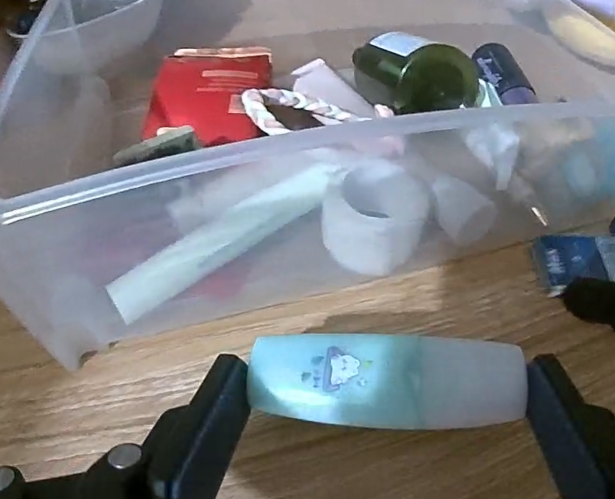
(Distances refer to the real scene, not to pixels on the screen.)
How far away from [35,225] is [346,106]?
0.16 m

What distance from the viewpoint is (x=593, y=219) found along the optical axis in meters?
0.19

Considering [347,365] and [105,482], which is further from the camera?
[347,365]

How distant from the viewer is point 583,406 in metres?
0.08

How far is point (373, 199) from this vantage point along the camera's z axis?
0.14 m

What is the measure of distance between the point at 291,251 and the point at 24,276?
0.08 m

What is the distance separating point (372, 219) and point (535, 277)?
8.2 cm

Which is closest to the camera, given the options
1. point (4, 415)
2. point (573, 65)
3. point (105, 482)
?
point (105, 482)

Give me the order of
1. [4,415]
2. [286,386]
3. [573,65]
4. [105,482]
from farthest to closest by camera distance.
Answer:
[573,65] > [4,415] > [286,386] > [105,482]

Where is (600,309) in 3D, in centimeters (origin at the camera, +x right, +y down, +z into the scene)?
(10.7, 2.3, 14.8)

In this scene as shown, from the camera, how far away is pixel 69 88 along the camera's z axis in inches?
7.48

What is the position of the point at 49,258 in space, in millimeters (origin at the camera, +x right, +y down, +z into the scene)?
(-68, 3, 110)

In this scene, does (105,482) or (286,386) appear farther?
(286,386)

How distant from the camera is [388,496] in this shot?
126mm

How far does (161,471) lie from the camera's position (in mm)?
74

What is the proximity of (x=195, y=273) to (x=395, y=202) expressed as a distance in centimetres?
6.4

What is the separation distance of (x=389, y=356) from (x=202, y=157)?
2.57 inches

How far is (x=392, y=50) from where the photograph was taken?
0.19m

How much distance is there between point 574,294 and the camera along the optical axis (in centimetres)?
15.8

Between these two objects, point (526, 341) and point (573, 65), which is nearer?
point (526, 341)

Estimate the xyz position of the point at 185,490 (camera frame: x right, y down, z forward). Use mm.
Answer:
(-23, 42, 74)

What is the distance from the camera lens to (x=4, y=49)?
0.724ft

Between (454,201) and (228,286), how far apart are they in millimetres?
79
